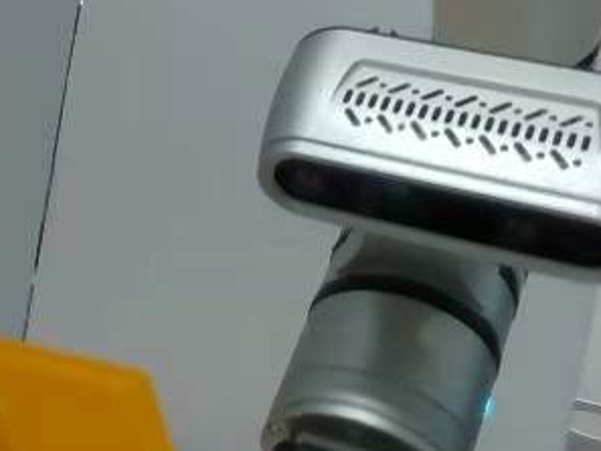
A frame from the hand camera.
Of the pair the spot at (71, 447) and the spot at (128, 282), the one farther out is the spot at (128, 282).
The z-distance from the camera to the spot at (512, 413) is 888 mm.
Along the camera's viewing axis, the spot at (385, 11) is 898 mm out.
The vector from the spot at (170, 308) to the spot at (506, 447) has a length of 260 mm.
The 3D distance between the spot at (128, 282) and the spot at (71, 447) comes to 372 mm.
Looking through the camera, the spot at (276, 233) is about 906 mm away.
